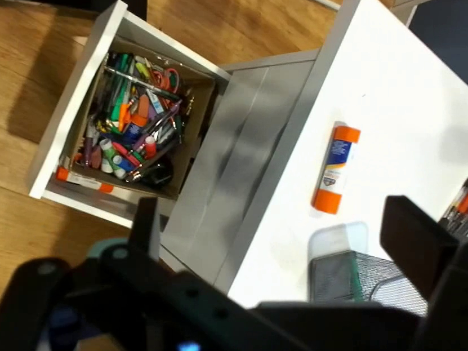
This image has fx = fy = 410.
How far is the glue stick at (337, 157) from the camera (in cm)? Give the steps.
Physical size ≈ 10.9 cm
Edge pixels: (323, 211), (347, 126)
Apparent size = sqrt((347 - 323)^2 + (211 - 126)^2) = 88 px
Distance = focal length * physical size / apparent size = 410 * 10.9 / 88 = 50.8 cm
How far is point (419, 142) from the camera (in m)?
0.583
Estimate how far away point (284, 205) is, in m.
0.499
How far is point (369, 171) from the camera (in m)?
0.547
